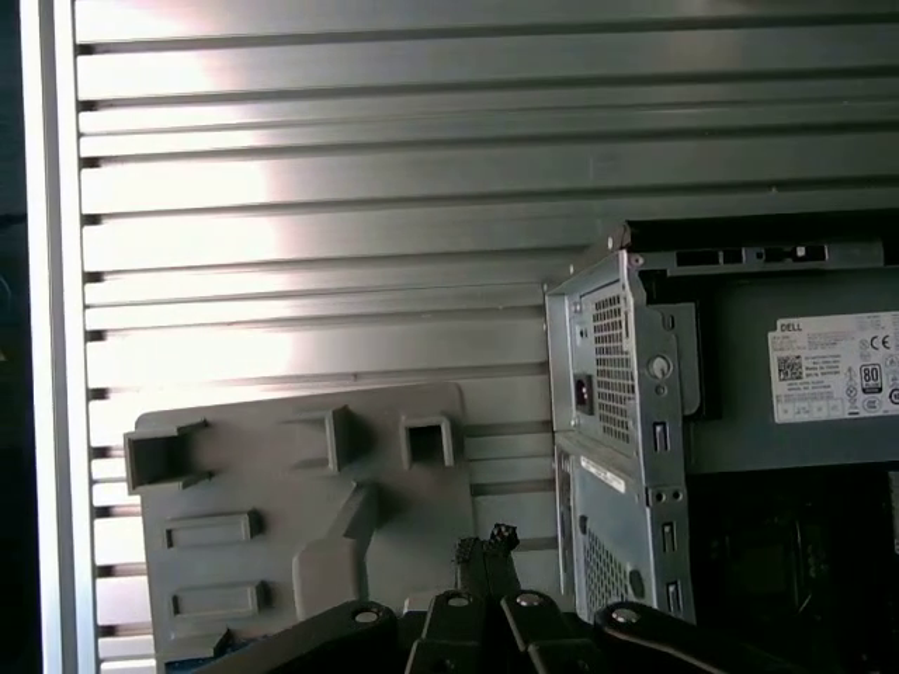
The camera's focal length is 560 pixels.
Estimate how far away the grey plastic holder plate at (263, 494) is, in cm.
37.2
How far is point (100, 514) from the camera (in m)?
0.374
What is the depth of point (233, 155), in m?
0.384
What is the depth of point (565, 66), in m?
0.390
